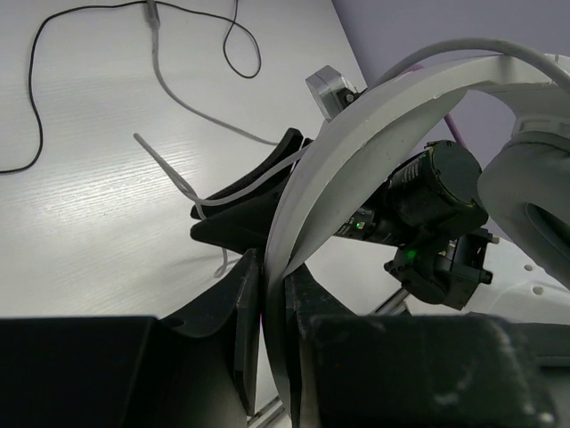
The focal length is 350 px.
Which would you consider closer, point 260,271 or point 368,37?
point 260,271

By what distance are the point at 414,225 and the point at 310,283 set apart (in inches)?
8.79

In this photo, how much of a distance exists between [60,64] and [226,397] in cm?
48.5

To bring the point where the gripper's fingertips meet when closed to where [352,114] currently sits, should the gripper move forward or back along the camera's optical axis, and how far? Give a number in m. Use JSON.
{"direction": "back", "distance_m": 0.039}

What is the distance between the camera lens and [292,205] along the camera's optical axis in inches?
4.41

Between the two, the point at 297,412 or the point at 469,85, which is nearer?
the point at 297,412

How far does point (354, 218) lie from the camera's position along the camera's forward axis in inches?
12.06

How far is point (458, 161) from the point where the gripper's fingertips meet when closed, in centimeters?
19.4

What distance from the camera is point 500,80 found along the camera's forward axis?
4.39 inches

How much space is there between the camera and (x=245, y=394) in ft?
0.29

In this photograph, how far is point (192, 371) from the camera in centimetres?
5.1

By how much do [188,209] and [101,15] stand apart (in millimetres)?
280

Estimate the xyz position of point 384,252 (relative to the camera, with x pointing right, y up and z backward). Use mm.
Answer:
(188, -66, -676)

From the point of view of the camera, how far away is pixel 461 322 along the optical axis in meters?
0.03

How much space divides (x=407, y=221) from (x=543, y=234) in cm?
14.3

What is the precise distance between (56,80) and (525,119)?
471mm

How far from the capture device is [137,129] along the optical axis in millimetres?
449

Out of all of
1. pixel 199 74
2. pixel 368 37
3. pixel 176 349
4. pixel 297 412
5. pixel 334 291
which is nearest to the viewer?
pixel 176 349

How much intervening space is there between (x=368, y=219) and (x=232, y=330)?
253 mm

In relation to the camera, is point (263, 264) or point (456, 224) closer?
point (263, 264)

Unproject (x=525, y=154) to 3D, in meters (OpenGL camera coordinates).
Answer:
(0.100, 0.027, -0.145)

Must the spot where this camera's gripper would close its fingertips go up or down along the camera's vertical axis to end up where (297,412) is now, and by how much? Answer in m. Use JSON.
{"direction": "down", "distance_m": 0.025}

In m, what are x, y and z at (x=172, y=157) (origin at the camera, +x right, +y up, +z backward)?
(-0.155, 0.083, -0.468)

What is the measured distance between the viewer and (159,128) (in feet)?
1.53

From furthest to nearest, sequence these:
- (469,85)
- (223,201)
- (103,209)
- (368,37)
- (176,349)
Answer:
(368,37) → (103,209) → (223,201) → (469,85) → (176,349)

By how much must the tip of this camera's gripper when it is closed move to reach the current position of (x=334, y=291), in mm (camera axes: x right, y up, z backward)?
(84, -104, -432)

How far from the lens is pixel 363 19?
29.04 inches
